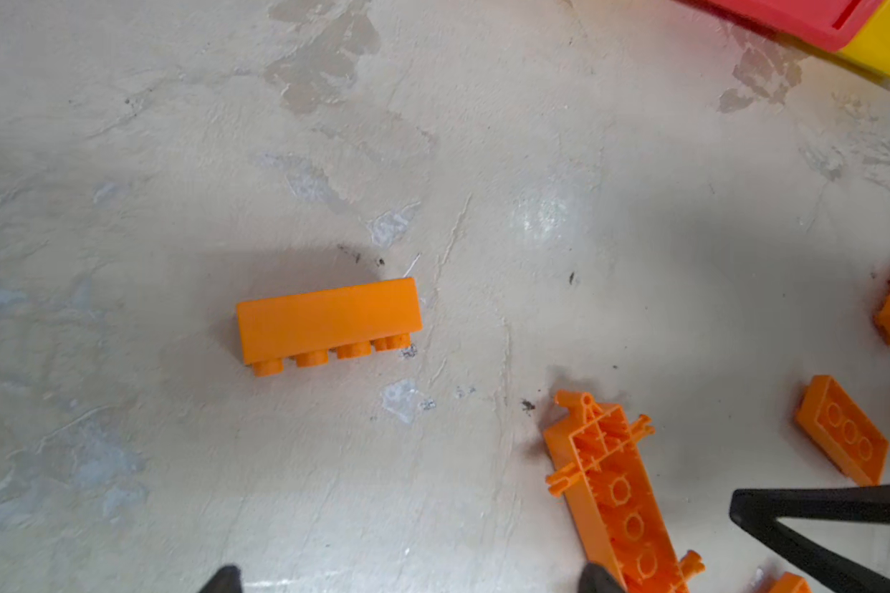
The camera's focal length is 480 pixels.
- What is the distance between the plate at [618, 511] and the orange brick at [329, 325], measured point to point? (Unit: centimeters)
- roughly 14.9 cm
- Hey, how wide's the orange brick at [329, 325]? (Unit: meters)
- I'd estimate 0.022 m.
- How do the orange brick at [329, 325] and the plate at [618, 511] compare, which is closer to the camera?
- That's the orange brick.
